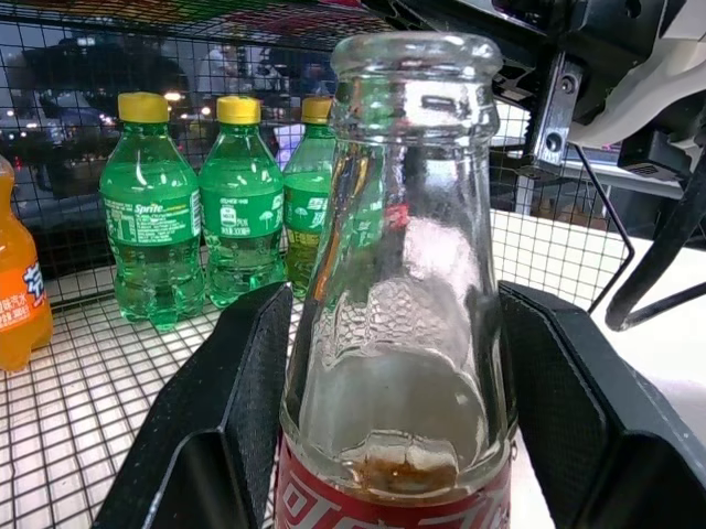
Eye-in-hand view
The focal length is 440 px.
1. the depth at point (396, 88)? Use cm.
7.6 cm.
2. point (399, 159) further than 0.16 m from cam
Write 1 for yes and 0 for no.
0
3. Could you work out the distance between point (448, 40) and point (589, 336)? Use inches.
2.2 in.
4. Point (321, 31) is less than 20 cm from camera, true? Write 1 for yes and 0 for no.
0
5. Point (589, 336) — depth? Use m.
0.073 m.
